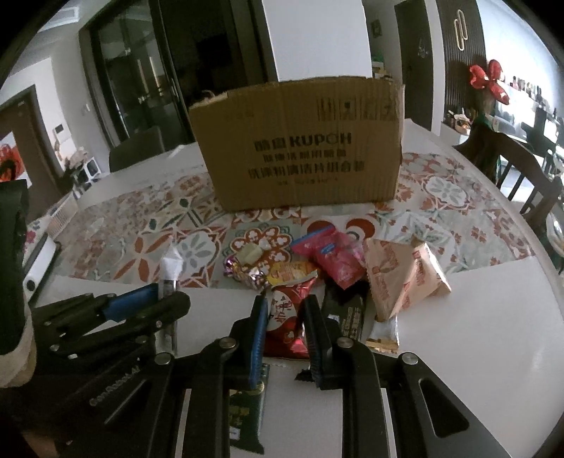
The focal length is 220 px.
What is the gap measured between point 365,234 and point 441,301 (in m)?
0.108

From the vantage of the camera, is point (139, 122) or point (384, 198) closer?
point (384, 198)

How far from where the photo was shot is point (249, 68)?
1122 mm

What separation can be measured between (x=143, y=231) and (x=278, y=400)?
0.323 metres

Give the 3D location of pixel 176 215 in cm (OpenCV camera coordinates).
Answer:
(-17.8, -4.4, 32.1)

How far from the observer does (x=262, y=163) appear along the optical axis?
23.0 cm

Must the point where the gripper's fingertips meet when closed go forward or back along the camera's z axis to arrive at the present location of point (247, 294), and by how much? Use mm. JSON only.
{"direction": "forward", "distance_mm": 66}

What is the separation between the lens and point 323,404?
118 millimetres

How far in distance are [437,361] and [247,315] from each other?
16.4 cm

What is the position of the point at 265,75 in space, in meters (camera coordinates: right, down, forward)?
(-0.123, -1.055, 1.074)

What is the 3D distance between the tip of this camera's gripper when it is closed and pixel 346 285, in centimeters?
5.5

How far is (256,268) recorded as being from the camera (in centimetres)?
19.9

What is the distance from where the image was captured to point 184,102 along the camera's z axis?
49.15 inches

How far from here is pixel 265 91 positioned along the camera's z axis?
0.170 metres

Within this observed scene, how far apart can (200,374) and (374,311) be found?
0.458 ft

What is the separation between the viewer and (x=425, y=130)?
0.458 metres

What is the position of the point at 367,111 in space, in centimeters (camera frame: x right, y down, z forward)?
(8.1, -12.9, 17.5)

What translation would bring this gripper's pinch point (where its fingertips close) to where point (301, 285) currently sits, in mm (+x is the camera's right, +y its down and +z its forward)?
(9, -10, 2)

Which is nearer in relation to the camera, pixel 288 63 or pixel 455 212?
pixel 455 212

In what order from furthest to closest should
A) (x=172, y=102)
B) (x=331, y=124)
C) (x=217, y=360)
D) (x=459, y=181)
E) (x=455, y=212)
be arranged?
1. (x=172, y=102)
2. (x=459, y=181)
3. (x=455, y=212)
4. (x=331, y=124)
5. (x=217, y=360)

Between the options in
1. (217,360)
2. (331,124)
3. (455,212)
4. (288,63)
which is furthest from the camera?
(288,63)

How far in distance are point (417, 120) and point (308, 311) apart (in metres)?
3.329

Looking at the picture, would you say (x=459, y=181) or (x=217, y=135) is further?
(x=459, y=181)

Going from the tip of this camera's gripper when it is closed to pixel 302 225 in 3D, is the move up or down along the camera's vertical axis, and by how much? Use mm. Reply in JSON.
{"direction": "up", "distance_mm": 56}

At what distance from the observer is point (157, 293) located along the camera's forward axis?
0.147 metres

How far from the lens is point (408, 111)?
2433mm

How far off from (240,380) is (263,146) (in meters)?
0.214
